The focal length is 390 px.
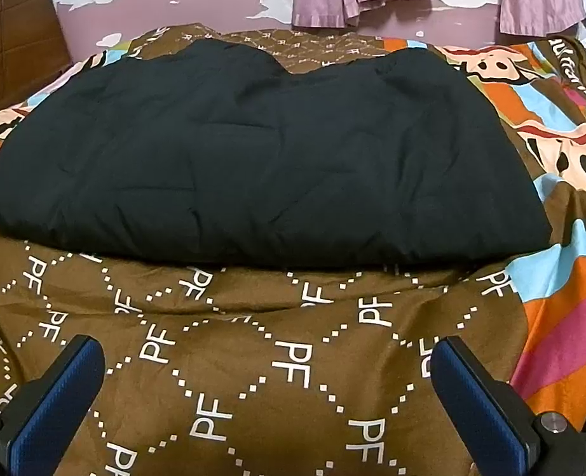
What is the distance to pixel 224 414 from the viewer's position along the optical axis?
9.57 inches

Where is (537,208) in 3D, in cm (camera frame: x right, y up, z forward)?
(19.6, 2.2, 26.7)

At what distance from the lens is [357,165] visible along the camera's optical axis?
290 millimetres

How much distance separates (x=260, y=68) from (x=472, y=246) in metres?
0.280

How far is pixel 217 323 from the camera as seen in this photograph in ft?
0.982

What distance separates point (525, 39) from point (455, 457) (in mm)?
1473

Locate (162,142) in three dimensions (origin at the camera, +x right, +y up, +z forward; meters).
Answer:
(-0.105, 0.078, 0.297)

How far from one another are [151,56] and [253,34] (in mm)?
361

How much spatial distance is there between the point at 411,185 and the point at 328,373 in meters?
0.151

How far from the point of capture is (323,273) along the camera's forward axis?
0.324 m

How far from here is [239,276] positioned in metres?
0.334

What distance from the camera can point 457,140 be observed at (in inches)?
11.79

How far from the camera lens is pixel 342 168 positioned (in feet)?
0.943

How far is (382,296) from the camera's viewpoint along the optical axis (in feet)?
1.003

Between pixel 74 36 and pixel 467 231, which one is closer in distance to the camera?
pixel 467 231

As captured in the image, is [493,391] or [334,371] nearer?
[493,391]

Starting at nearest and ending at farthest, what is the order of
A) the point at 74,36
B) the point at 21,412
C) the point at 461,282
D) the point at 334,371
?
the point at 21,412
the point at 334,371
the point at 461,282
the point at 74,36

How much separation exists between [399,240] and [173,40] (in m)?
1.013

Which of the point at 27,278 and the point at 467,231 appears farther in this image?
the point at 27,278

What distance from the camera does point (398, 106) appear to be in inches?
13.69

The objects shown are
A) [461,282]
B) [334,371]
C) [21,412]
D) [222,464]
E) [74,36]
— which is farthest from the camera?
[74,36]

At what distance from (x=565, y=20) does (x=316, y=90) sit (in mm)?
1347

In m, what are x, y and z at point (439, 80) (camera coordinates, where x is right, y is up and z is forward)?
(0.155, 0.163, 0.363)
